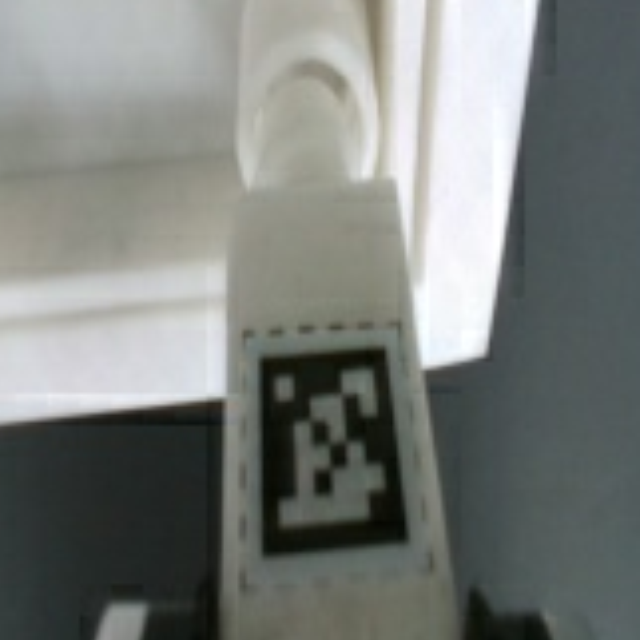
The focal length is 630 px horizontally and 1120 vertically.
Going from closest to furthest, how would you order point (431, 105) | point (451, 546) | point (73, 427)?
1. point (431, 105)
2. point (73, 427)
3. point (451, 546)

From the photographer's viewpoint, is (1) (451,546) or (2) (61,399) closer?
(2) (61,399)

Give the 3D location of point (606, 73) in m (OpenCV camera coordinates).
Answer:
(0.081, -0.039, 0.180)

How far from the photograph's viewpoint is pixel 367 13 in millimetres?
158

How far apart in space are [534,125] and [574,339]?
0.06 m

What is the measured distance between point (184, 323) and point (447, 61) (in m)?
0.08

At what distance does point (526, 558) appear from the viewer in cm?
27.9

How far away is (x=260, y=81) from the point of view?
13.6cm

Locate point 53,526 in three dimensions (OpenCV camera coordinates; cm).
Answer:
(-10.6, 4.6, 24.9)

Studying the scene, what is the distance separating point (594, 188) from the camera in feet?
0.65

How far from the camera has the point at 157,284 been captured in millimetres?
165

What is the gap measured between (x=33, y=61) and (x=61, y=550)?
13.2 cm

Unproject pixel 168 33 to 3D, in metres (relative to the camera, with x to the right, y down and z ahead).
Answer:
(-0.040, -0.042, 0.165)

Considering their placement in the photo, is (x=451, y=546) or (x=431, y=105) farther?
(x=451, y=546)

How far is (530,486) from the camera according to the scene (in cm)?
25.8

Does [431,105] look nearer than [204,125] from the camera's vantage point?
Yes

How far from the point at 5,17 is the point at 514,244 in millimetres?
153

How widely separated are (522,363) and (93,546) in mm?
174

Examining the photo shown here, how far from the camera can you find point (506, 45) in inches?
5.50

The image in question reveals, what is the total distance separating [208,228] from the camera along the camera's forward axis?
0.17 metres

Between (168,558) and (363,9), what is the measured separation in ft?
0.54

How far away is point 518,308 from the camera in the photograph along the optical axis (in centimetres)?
21.6

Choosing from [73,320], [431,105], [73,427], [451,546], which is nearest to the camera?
[431,105]
